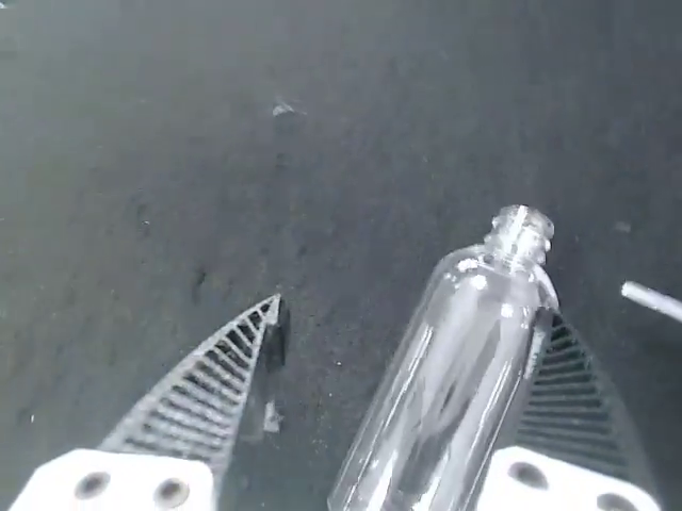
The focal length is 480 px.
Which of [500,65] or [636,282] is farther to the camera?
[500,65]

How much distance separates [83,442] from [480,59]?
0.836ft

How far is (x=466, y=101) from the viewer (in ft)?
0.691

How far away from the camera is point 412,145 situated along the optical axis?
21.3 cm

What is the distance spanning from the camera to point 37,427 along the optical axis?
0.245 meters

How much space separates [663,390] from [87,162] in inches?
12.41

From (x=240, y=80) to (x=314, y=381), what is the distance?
6.90 inches

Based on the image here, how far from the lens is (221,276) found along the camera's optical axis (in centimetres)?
23.1

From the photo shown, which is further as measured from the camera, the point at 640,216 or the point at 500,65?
the point at 500,65

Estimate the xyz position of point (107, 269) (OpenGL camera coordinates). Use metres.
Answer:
(-0.124, -0.010, -0.264)

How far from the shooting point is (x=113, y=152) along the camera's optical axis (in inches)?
11.68

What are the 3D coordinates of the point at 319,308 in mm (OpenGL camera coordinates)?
(-7, -24, -203)

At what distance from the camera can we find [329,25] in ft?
0.857

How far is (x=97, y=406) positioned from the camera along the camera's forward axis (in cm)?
23.4

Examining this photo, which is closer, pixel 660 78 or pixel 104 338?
pixel 660 78

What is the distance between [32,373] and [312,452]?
171 mm

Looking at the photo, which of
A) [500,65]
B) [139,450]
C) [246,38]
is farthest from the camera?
[246,38]

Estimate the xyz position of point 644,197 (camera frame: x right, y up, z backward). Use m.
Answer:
(0.109, 0.019, -0.171)

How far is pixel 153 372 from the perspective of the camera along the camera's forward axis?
22.8cm

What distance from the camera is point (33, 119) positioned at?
0.347 meters

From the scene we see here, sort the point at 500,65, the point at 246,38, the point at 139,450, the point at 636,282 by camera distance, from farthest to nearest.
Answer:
the point at 246,38, the point at 500,65, the point at 636,282, the point at 139,450

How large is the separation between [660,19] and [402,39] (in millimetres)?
107

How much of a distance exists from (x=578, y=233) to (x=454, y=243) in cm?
4.3
